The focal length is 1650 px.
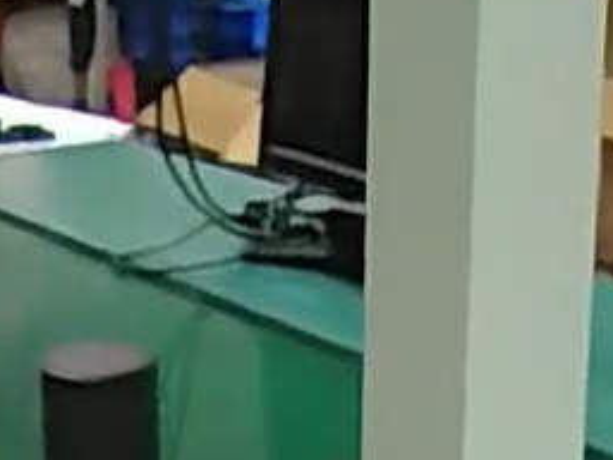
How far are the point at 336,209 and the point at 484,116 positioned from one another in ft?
4.193

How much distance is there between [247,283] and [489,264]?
3.802 ft

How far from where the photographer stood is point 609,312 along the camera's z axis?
128.9 cm

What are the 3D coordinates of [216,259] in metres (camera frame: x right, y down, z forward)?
(-0.086, 0.029, 1.582)

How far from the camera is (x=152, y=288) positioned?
1.560 m

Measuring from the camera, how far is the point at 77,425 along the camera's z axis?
2.474 ft

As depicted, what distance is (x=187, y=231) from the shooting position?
63.27 inches

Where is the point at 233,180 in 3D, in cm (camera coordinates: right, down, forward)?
(-8.5, -5.7, 191.9)

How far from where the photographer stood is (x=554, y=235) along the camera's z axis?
35.9 centimetres

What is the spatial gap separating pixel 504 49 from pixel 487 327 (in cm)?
6.1

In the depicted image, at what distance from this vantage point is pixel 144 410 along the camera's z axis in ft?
2.456

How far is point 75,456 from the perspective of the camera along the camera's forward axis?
0.767 meters

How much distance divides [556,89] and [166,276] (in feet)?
3.852

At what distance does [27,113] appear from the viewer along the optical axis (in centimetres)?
223.0

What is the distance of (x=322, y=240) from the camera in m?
1.575

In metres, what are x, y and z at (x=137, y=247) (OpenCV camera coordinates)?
(-0.165, 0.017, 1.609)
